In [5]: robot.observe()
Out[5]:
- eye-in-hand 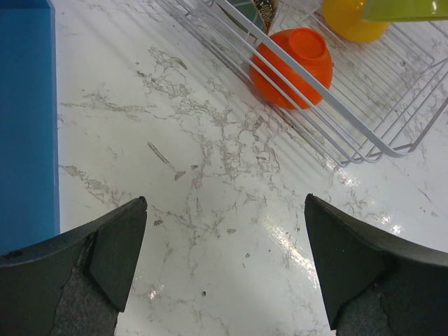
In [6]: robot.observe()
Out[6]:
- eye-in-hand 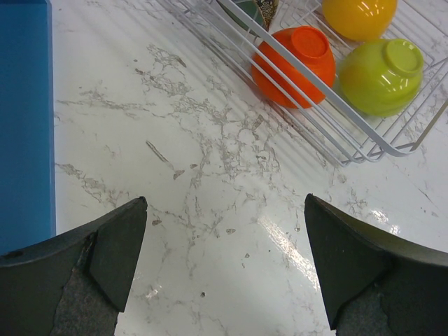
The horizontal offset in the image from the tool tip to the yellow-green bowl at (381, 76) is 18.8 cm to the right.
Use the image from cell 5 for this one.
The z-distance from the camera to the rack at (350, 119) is 26.7 cm.
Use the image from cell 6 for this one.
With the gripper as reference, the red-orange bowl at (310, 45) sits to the right.
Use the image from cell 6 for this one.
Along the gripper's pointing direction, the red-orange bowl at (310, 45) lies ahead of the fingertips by 23.5 cm.
